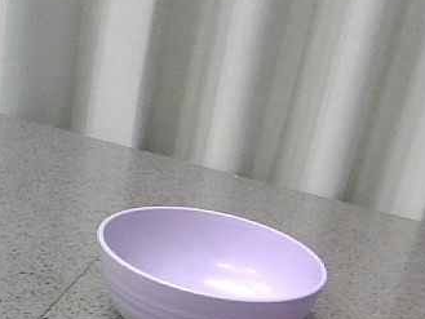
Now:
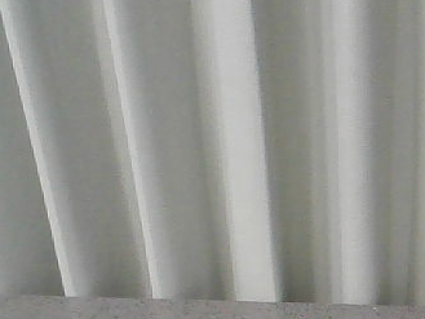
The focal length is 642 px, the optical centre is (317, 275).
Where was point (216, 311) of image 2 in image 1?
[61, 136]
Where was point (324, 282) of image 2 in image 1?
[187, 143]
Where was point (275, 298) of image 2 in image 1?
[131, 144]
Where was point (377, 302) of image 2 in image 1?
[239, 174]
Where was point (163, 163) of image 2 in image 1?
out of view
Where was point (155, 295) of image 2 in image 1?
out of view
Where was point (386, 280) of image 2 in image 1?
[252, 155]
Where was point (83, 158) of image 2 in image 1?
out of view
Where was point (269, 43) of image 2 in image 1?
out of view
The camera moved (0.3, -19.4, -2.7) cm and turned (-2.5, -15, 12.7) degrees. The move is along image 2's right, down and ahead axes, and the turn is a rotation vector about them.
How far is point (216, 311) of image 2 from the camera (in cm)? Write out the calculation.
Match in image 1: (61, 136)
Lens distortion: small
Without the rotation = (61, 136) rotated by (2.5, 15, -12.7) degrees = (213, 156)
Disparity in y = 156 - 311 = -155 px
Pixels from centre = 156 - 275 = -119 px
Depth = (focal length · move down - pixels from centre · move ahead) / disparity = (642 · (-19.4) - (-119) · (-2.7)) / (-155) = (-12454.8 - 321.3) / (-155) = -12776.1 / (-155) = 82.4 cm
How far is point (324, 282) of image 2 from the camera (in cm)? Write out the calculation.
Match in image 1: (187, 143)
Lens distortion: small
Without the rotation = (187, 143) rotated by (2.5, 15, -12.7) degrees = (327, 130)
Disparity in y = 130 - 282 = -152 px
Pixels from centre = 130 - 275 = -145 px
Depth = (focal length · move down - pixels from centre · move ahead) / disparity = (642 · (-19.4) - (-145) · (-2.7)) / (-152) = (-12454.8 - 391.5) / (-152) = -12846.3 / (-152) = 84.5 cm
